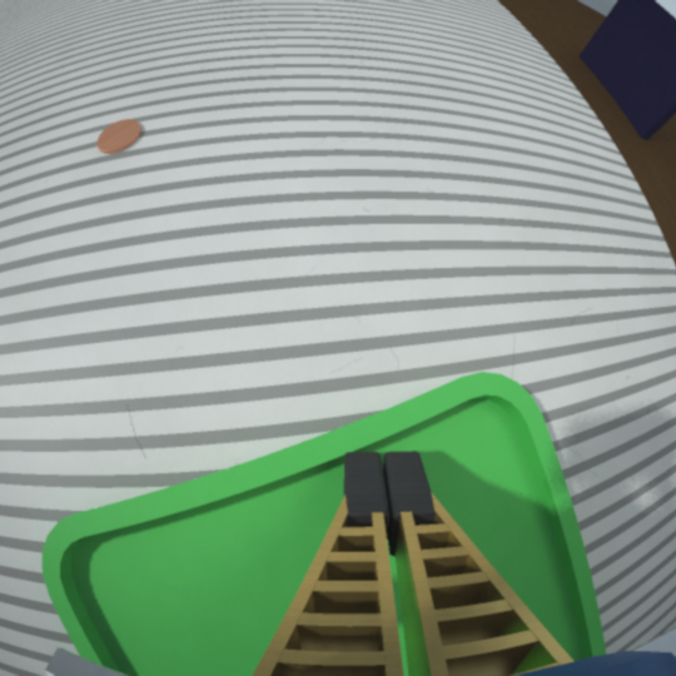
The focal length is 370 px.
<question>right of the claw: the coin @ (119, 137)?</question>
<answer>No.</answer>
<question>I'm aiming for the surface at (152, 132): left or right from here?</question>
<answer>Left.</answer>
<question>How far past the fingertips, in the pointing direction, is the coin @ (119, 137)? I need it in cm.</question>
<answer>6.0 centimetres.</answer>
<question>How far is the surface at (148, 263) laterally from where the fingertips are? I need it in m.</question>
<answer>Left by 0.079 metres.</answer>
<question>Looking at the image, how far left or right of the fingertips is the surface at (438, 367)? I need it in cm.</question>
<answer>Right by 2.1 centimetres.</answer>
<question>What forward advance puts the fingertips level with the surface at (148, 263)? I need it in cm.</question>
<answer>3.2 centimetres.</answer>
